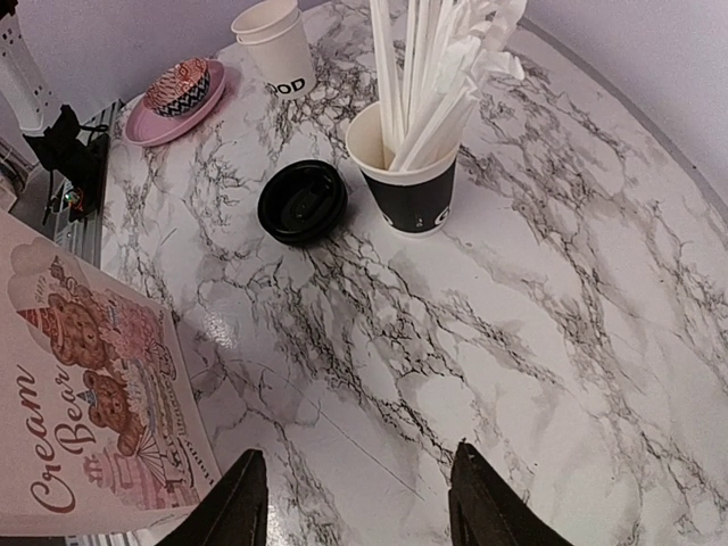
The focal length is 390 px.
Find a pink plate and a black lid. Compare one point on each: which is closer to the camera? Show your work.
Pink plate: at (148, 130), depth ≈ 56.1 cm
Black lid: at (302, 204), depth ≈ 39.1 cm
Comparison: 39.1 < 56.1
Closer: black lid
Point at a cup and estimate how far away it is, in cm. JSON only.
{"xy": [413, 199], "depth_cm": 29.9}
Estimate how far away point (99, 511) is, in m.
0.161
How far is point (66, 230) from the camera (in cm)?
52.0
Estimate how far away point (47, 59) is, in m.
0.537
